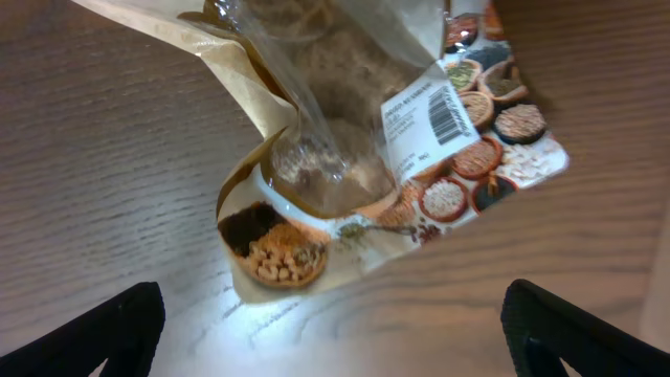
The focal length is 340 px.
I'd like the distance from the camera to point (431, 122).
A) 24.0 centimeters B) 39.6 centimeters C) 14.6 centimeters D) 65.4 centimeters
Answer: C
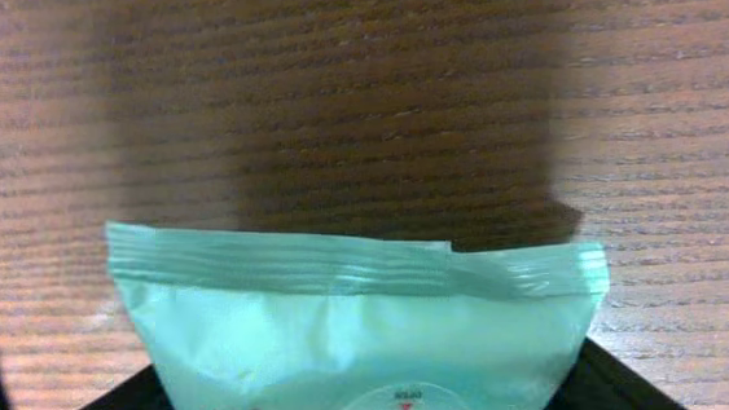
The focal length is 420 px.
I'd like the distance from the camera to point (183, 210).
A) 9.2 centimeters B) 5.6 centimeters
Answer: A
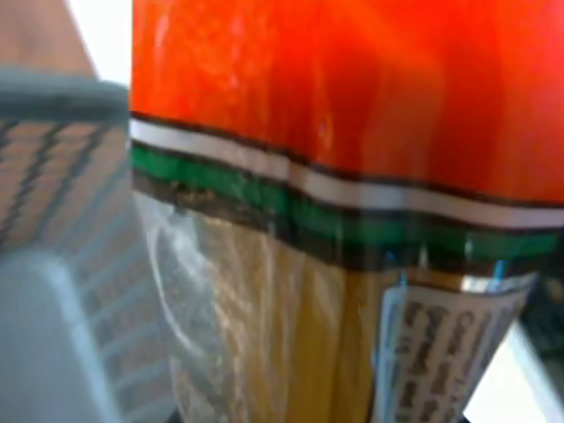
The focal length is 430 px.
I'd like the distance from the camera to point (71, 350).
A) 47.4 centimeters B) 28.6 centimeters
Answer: A
